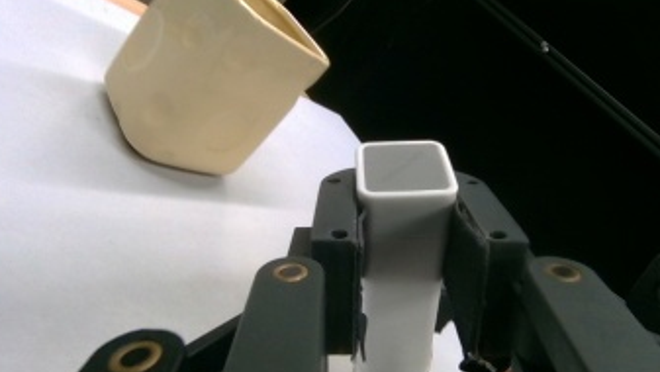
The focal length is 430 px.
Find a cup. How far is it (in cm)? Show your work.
Location: (206, 75)
Endpoints: (138, 22), (272, 126)
Size in the image = sqrt((272 - 138)**2 + (126 - 22)**2) = 170 px
Physical size ~ 9.6 cm
Depth = focal length * physical size / size in the image = 430 * 9.6 / 170 = 24.3 cm
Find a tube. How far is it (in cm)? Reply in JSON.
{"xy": [406, 212], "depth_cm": 9.0}
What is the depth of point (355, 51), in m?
1.577
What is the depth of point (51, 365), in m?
0.140
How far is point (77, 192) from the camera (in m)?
0.198
